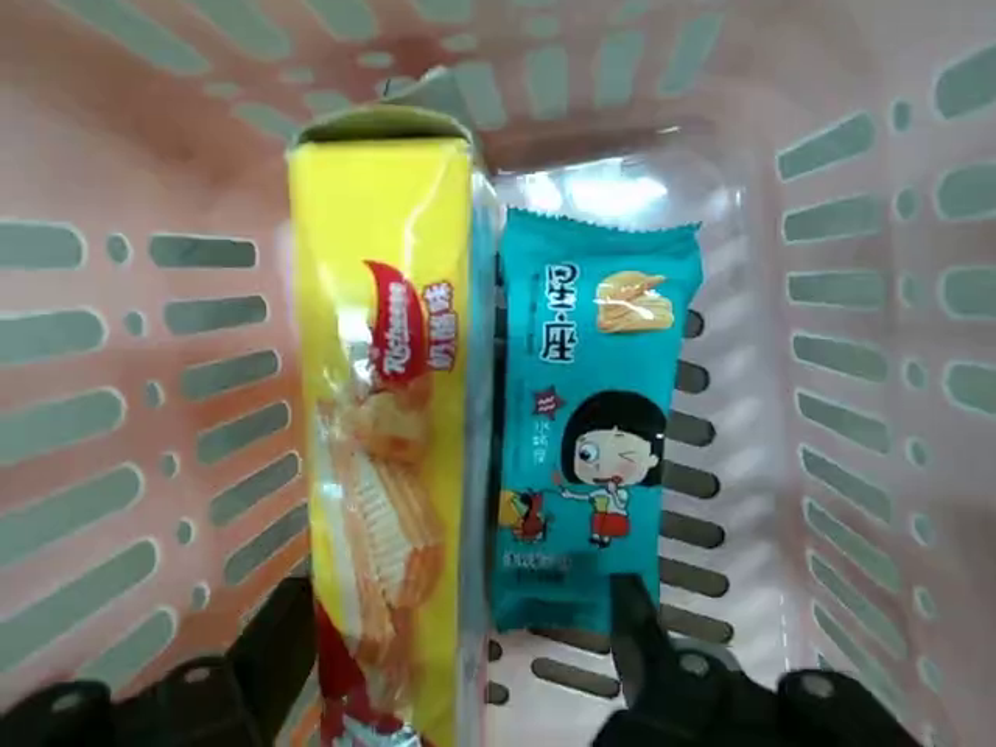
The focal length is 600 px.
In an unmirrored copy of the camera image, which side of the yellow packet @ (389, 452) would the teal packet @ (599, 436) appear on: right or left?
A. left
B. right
B
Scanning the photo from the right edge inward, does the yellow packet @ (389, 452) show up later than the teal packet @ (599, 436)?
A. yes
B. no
A
